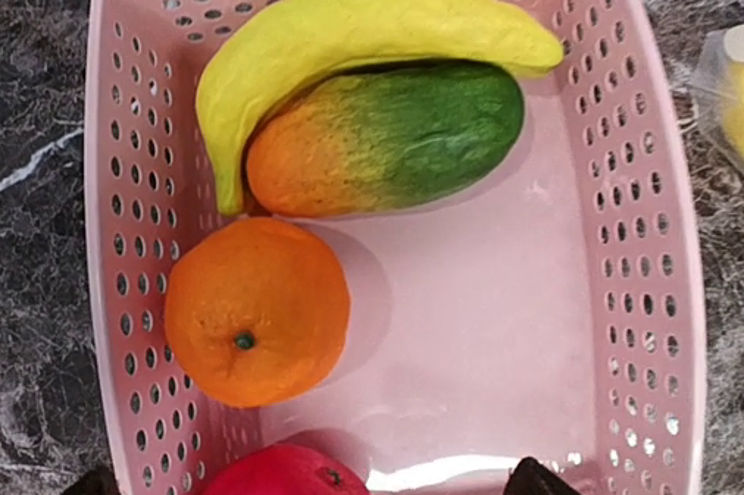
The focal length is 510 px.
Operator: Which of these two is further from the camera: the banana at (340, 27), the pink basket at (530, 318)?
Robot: That's the pink basket.
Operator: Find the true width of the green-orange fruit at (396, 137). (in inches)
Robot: 2.2 in, roughly.
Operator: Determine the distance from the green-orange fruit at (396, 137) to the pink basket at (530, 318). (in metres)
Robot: Straight line: 0.110 m.
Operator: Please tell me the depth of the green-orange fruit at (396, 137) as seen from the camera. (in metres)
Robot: About 0.182 m.
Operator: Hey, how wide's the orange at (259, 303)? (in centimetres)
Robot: I'd put it at 7.1 cm.
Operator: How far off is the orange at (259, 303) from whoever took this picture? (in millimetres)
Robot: Approximately 171 mm.
